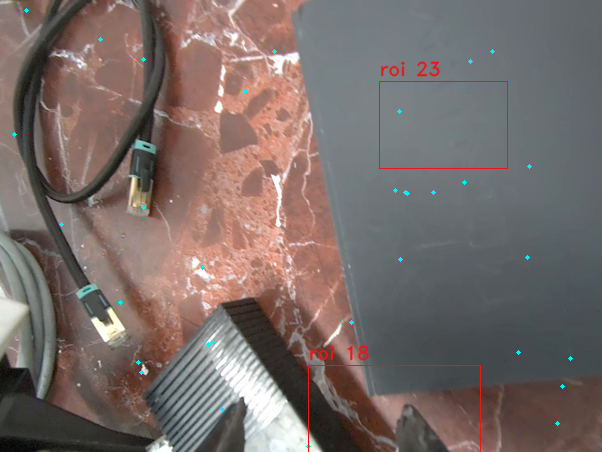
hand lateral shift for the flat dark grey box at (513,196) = right: 0.07 m
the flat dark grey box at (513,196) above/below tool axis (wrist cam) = up: 0.06 m
